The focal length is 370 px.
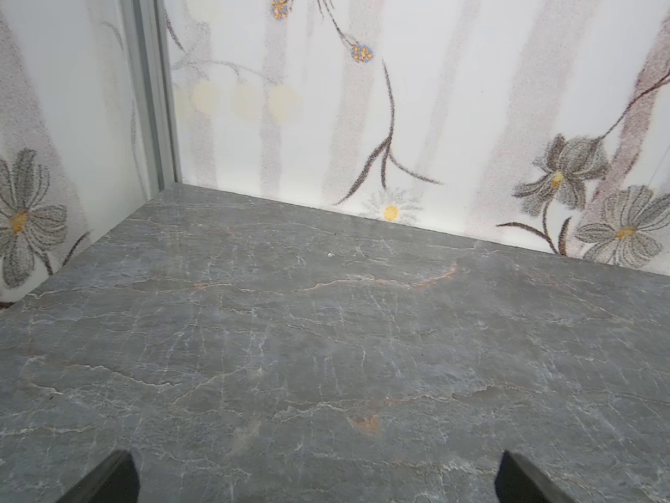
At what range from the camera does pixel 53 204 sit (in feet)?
1.121

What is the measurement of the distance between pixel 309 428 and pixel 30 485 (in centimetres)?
14.9

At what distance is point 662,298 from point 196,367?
1.531ft

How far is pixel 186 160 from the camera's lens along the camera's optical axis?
496mm

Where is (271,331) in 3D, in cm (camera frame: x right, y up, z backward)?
(-5.1, -5.9, -28.5)

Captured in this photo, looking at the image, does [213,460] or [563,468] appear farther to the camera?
[563,468]

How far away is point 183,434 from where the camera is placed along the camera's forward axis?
0.209 meters

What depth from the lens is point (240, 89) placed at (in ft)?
1.469

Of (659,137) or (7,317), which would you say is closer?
(7,317)

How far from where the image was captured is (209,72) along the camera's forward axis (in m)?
0.443

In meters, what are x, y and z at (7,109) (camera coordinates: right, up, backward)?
(-0.268, 0.108, -0.286)

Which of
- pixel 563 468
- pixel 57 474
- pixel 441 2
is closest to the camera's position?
pixel 57 474

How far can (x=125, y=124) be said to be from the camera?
42.3 centimetres

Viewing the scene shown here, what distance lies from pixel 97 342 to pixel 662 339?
476 millimetres

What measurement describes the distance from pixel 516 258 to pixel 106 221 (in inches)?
18.76

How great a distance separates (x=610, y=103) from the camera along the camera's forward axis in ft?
1.360

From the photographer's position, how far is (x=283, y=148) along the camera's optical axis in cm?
47.5

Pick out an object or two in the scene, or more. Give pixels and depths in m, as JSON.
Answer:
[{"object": "desk", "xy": [320, 361], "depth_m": 0.268}]
